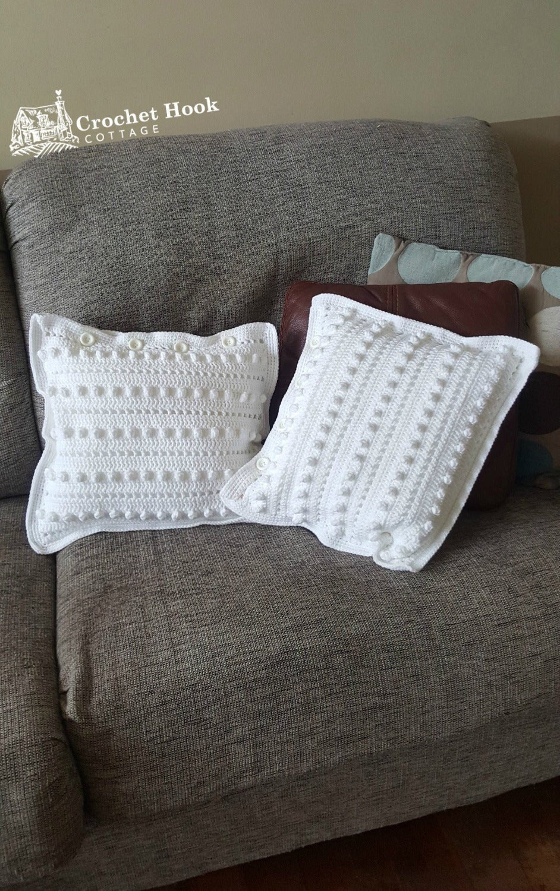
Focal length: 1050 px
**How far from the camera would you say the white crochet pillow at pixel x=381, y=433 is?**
1.56 m

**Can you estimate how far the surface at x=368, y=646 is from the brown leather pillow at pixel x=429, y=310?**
0.57 m

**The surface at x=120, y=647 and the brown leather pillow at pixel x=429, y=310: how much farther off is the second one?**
0.28 m

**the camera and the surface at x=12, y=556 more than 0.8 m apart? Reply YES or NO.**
YES

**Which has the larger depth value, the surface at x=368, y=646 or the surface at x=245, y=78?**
the surface at x=245, y=78

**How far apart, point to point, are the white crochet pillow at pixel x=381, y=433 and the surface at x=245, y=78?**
0.91 m

